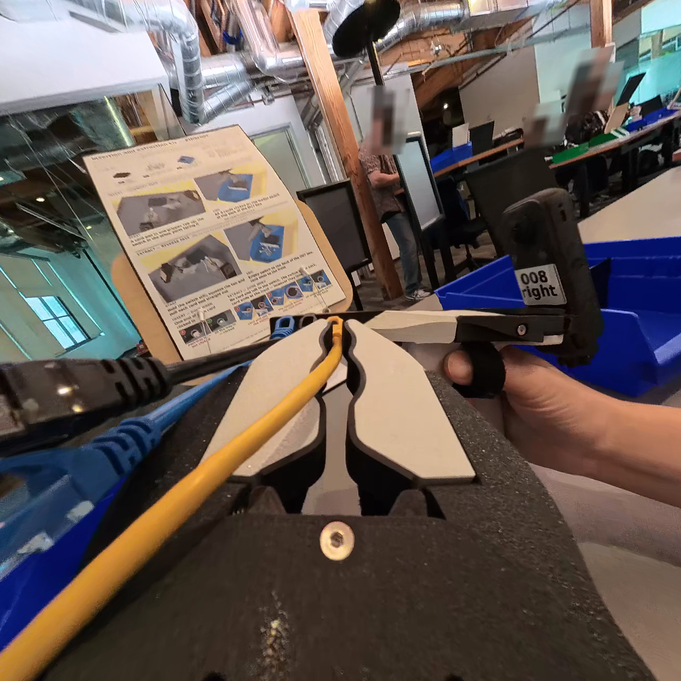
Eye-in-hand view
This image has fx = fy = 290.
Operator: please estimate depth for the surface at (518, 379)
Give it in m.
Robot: 0.18
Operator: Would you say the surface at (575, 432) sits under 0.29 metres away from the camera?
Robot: yes
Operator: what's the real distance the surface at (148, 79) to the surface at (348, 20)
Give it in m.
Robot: 1.59
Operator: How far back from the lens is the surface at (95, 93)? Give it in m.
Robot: 2.02
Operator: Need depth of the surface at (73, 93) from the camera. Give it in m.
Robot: 1.96
